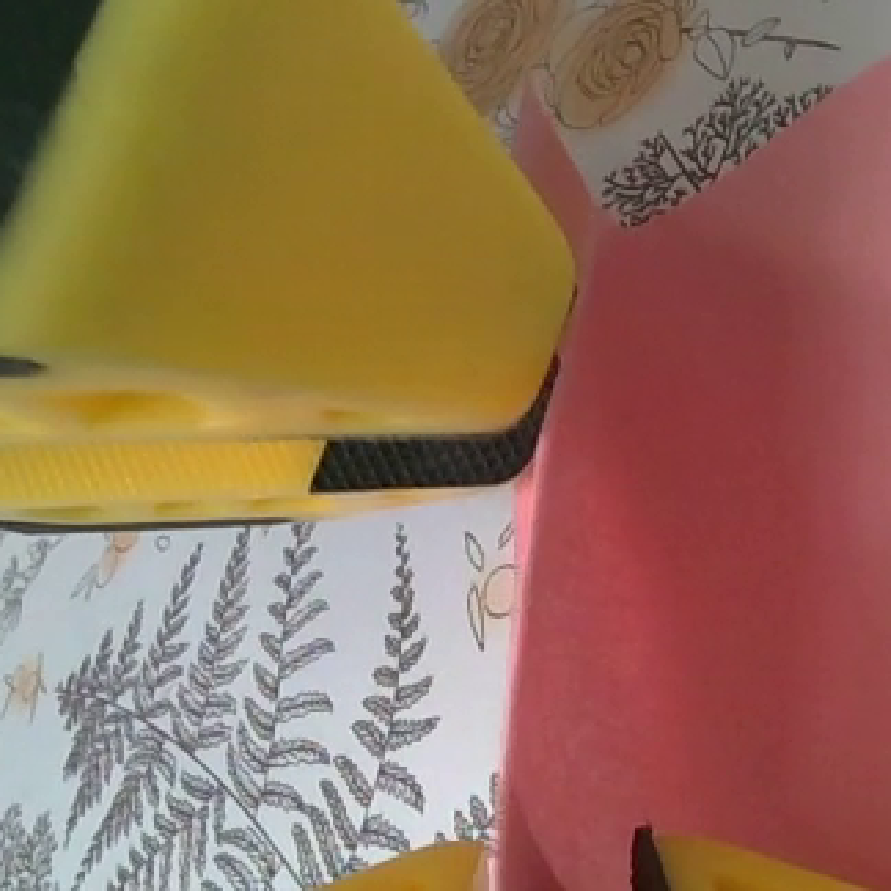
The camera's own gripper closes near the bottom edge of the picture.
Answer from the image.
Q: How much should the hand move in the plane perpendicular to the gripper's axis to point right at the paper at column 760, row 664? Reply in plain English.
A: 2 cm right and 1 cm up to line up with the paper at column 760, row 664.
Q: How far does the arm still need to advance before the fingertips are even with the paper at column 760, row 664? Reply in plain English.
A: 2 cm.
